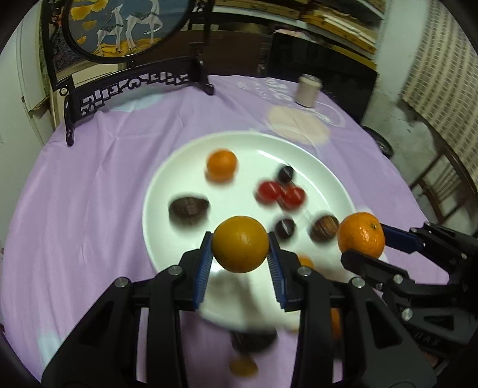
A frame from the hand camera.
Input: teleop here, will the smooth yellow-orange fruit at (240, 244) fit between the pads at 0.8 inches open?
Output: nope
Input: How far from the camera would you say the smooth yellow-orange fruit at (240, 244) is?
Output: 3.9 inches
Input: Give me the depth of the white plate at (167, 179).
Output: 8.1 inches
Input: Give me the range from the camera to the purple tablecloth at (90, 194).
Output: 7.9 inches
